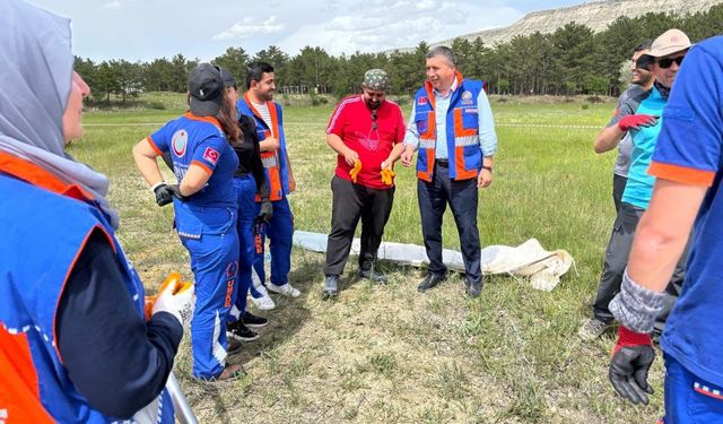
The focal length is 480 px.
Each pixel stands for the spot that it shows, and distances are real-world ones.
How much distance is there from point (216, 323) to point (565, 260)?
3.21 m

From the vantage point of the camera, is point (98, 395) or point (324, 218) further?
point (324, 218)

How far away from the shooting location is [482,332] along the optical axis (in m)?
3.71

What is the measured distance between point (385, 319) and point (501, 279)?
131 centimetres

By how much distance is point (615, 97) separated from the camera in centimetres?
7350

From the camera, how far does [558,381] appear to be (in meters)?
3.11

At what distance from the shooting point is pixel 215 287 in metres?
3.05

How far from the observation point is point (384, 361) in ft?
11.0

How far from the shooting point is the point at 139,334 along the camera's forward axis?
1.10 m

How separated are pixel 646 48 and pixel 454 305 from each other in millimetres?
2745

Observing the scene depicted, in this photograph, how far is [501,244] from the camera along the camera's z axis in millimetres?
5539

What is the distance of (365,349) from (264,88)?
2447 millimetres

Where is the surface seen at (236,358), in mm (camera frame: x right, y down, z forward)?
(-940, 1106, 3596)

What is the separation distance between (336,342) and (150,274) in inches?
103

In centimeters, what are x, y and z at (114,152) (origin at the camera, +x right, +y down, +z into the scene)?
(-840, -204, 1625)

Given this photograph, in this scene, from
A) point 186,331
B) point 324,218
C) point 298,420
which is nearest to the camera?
point 298,420

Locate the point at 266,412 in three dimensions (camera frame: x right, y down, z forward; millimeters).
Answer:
(-593, 1241, 2965)

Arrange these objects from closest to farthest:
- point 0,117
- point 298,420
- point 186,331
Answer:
point 0,117 < point 298,420 < point 186,331

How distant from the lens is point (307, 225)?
6715mm

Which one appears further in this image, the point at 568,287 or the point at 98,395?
the point at 568,287

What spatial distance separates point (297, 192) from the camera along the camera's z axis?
30.4 feet

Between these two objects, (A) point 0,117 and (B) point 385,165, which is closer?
(A) point 0,117

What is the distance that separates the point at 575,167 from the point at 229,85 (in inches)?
353
